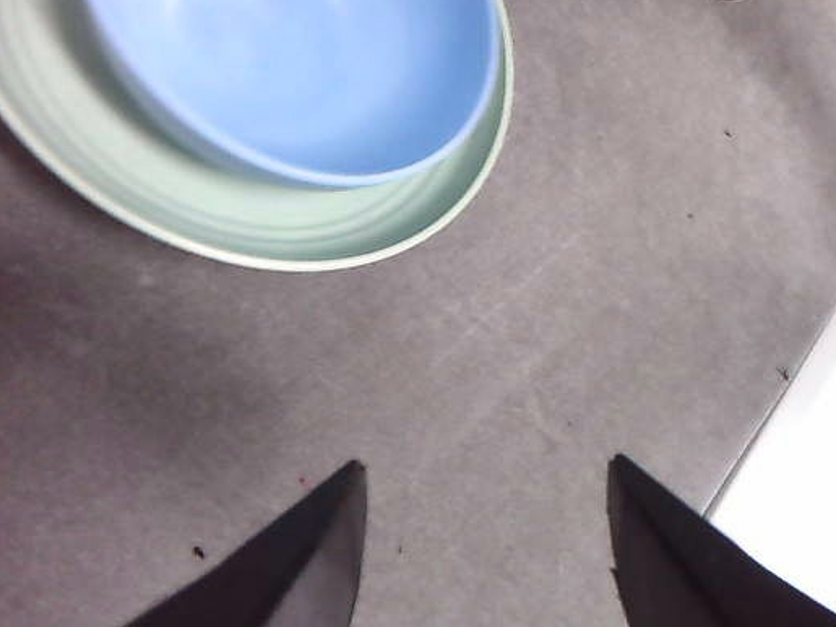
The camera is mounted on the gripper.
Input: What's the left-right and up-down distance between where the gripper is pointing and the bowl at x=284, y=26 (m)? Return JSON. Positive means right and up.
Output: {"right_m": -0.093, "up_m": 0.071}
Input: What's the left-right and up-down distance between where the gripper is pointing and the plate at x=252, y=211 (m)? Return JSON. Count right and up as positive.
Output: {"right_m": -0.096, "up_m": 0.002}
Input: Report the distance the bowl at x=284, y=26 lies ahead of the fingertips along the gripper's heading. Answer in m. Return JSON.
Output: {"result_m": 0.251}
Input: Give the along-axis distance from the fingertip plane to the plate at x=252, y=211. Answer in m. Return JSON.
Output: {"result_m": 0.185}
